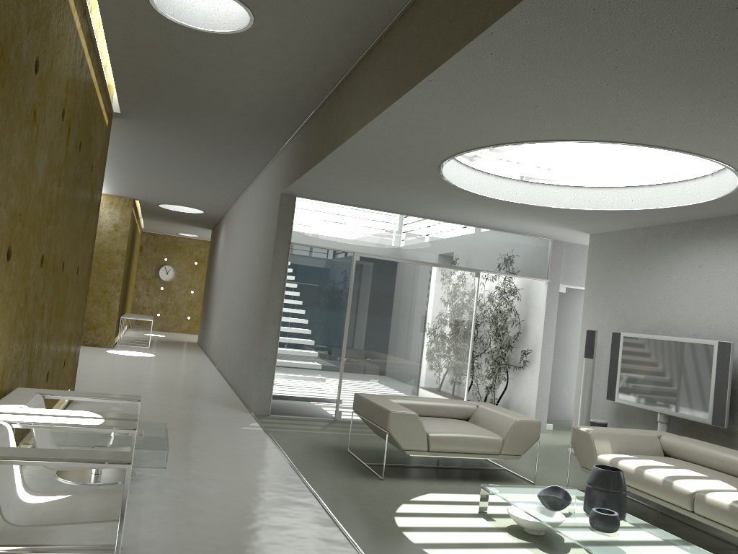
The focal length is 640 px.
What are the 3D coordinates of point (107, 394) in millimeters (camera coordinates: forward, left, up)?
(3956, 1617, -729)

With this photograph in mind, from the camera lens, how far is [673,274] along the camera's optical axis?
22.4 feet

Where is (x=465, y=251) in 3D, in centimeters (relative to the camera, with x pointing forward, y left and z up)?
(862, -130, 34)

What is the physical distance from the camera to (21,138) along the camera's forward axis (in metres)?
3.25

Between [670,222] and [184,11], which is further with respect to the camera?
[670,222]

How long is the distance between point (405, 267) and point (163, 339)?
11936 mm

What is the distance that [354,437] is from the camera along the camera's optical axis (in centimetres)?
697

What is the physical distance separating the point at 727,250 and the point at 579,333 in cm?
337

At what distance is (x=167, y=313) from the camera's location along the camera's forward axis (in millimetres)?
21785

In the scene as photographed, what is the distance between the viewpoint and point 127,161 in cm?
999

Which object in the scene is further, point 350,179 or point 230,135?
point 230,135

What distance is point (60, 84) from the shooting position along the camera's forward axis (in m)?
4.08

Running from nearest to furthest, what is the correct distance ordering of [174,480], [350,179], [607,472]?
1. [607,472]
2. [174,480]
3. [350,179]

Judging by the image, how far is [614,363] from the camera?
23.6ft

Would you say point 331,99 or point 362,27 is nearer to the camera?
point 362,27

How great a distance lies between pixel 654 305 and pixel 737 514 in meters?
3.33

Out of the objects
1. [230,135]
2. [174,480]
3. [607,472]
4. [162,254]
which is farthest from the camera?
[162,254]

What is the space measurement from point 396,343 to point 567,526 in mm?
4486

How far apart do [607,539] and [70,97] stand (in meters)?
4.56

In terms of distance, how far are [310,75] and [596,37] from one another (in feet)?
9.90

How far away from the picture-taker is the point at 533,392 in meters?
9.00

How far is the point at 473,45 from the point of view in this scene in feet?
10.2

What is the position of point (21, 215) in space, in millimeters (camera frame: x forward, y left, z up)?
(3496, 1898, 337)
